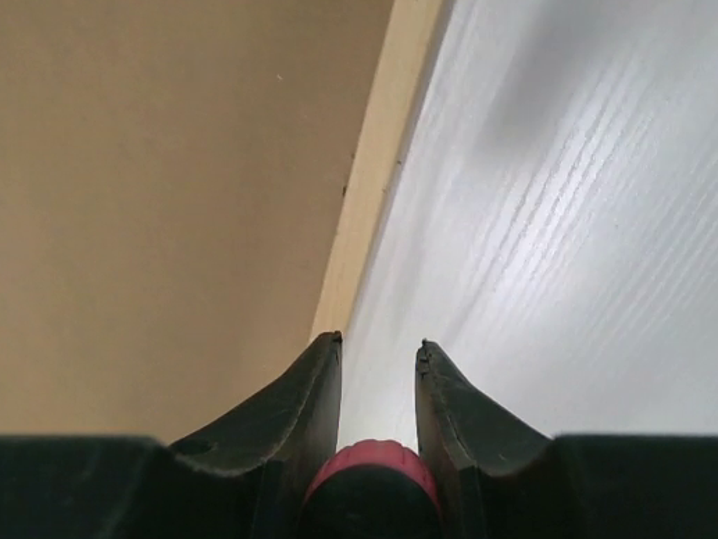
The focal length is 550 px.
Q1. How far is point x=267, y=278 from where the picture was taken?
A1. 10.5in

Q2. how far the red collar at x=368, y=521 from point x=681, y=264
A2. 7.2in

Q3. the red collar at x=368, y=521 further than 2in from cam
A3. Yes

